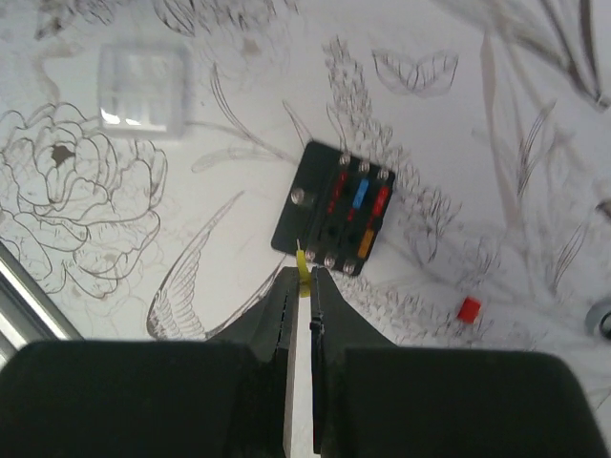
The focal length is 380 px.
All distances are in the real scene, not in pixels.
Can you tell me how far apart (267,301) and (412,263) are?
208 millimetres

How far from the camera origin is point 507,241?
0.295m

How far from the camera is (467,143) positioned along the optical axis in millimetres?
288

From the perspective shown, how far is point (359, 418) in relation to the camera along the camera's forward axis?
0.102 ft

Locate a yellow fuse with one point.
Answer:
(302,261)

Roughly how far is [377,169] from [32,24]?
26.2cm

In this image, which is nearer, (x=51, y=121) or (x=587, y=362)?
(x=51, y=121)

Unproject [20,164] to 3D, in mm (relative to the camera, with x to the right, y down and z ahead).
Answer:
(-204, -47, 262)

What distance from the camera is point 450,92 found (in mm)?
285

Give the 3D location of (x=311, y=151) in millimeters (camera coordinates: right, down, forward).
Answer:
(2, -58, 274)

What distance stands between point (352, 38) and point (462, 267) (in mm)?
193

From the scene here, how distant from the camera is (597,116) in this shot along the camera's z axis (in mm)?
296

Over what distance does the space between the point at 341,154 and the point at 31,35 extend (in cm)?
23.2

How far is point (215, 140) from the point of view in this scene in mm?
272

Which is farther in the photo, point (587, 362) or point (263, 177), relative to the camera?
point (587, 362)

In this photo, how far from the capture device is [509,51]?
0.287 metres

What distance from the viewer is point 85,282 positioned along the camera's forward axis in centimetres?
27.0
